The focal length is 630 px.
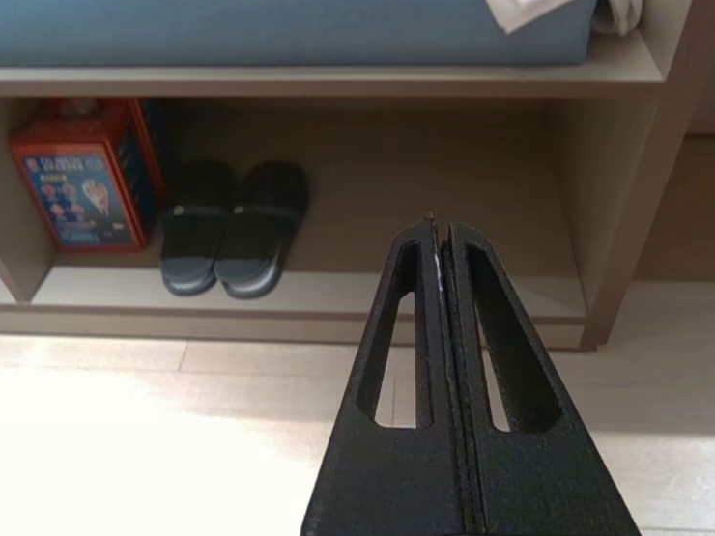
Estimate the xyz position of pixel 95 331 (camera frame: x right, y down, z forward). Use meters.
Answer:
(-0.383, 0.093, 0.943)

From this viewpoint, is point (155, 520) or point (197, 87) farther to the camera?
point (155, 520)

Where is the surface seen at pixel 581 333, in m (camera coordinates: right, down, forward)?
(0.310, 0.090, 0.855)

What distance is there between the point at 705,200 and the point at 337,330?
2.252ft

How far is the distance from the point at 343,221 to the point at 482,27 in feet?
1.472

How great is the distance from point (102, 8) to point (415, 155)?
58.6cm

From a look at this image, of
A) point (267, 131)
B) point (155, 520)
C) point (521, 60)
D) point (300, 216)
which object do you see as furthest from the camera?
point (267, 131)

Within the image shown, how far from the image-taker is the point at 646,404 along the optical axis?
2.690ft

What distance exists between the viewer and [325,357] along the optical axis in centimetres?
90.0

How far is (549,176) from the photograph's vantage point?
3.345 feet

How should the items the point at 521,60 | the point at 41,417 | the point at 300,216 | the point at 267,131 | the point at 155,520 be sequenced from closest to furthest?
the point at 521,60 → the point at 155,520 → the point at 41,417 → the point at 300,216 → the point at 267,131

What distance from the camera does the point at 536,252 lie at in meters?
0.914

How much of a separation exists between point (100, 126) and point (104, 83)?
0.238m

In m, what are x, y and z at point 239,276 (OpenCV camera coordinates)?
(-0.162, 0.011, 0.887)

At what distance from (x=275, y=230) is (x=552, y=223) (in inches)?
16.46

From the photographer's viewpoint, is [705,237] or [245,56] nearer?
[245,56]

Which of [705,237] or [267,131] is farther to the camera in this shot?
[267,131]

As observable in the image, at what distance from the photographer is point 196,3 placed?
1.961ft

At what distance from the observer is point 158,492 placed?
0.782m

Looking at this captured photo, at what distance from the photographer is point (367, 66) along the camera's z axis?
0.624m

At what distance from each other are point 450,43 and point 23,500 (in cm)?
73.2

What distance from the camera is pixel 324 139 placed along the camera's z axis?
1.119m

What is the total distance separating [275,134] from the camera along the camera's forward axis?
1.140 meters
